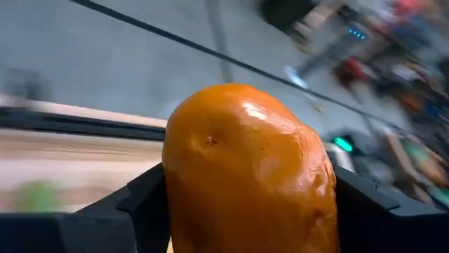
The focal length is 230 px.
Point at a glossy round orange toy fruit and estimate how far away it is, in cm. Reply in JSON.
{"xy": [245, 169], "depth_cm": 6.7}
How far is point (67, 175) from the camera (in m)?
0.29
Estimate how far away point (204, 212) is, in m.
0.07
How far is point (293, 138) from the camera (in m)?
0.07
